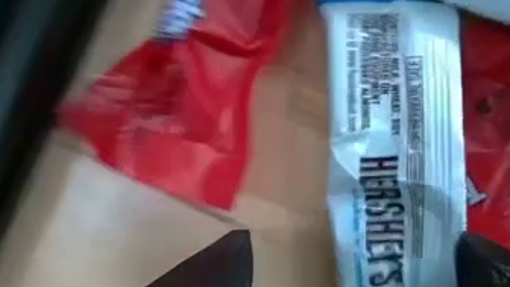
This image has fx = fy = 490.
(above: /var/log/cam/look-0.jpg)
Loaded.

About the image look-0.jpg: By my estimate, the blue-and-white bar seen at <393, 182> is 0.104 m from the camera.
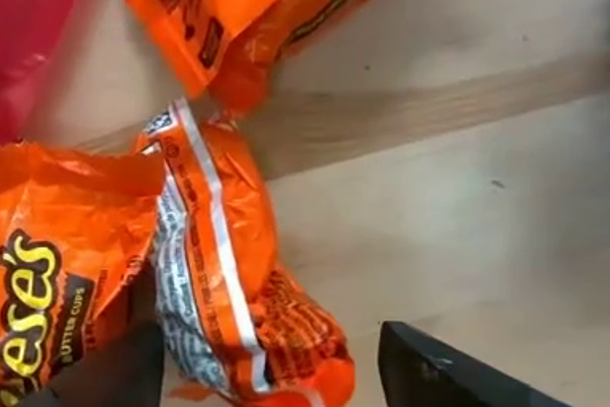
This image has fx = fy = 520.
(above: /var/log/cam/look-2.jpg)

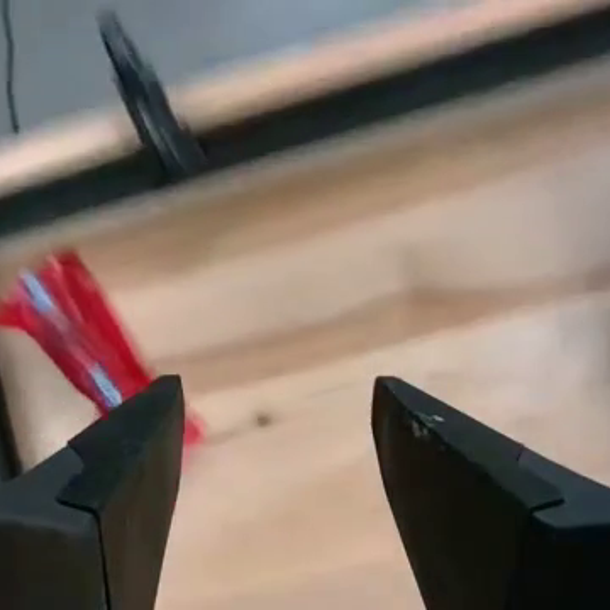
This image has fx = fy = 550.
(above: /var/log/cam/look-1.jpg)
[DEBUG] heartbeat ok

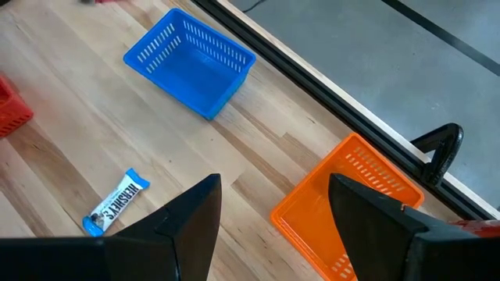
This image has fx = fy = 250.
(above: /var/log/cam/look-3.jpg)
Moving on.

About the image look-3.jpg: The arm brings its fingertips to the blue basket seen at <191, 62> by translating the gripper 0.114 m left, 0.030 m up and 0.332 m forward.
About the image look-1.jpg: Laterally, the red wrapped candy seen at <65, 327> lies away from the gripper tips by 0.085 m left.
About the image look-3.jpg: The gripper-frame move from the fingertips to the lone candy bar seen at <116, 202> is 0.194 m left, 0.136 m down and 0.184 m forward.
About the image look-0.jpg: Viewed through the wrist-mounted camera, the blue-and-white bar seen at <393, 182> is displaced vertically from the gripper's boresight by 0.017 m up.
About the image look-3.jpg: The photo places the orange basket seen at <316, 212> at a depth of 0.343 m.
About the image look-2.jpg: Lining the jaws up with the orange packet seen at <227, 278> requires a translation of 0.011 m left and 0.019 m up.
